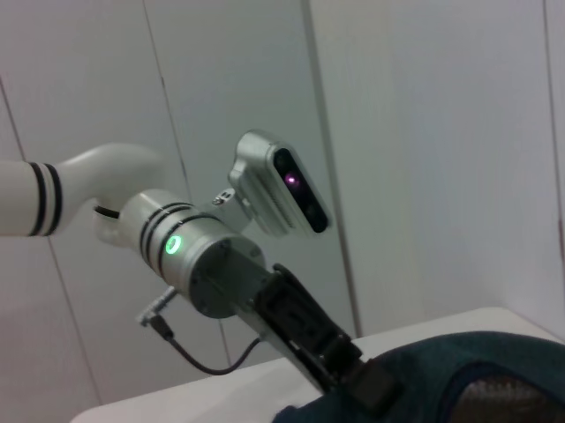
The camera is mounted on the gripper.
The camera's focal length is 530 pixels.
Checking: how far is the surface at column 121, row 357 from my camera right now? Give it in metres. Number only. 1.436
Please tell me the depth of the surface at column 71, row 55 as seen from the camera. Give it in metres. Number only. 1.180
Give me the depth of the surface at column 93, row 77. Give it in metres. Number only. 1.199
